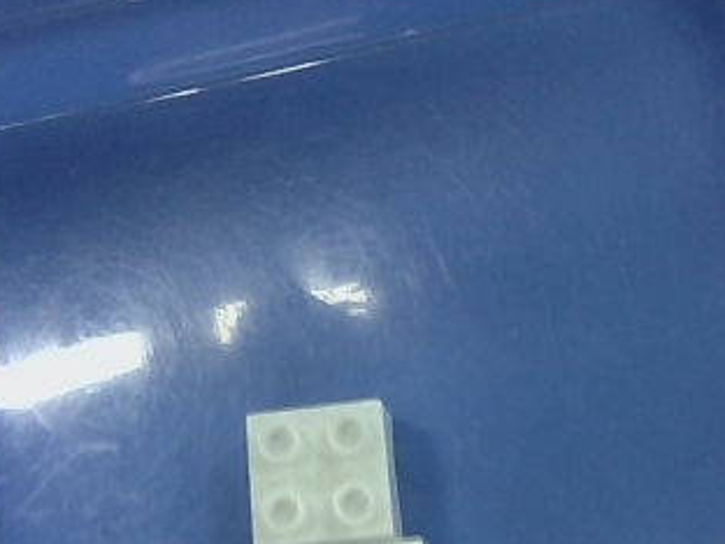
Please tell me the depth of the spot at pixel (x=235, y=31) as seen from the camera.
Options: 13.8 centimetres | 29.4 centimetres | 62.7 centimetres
29.4 centimetres
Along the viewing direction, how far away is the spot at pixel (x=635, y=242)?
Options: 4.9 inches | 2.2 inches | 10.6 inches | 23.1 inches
10.6 inches
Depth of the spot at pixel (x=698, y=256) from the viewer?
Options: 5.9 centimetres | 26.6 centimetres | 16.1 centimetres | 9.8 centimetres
26.6 centimetres
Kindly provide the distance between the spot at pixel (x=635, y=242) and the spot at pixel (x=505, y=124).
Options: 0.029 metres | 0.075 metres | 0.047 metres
0.047 metres
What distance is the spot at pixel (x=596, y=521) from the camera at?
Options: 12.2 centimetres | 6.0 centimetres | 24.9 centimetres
24.9 centimetres
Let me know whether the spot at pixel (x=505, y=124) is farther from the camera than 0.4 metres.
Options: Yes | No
No
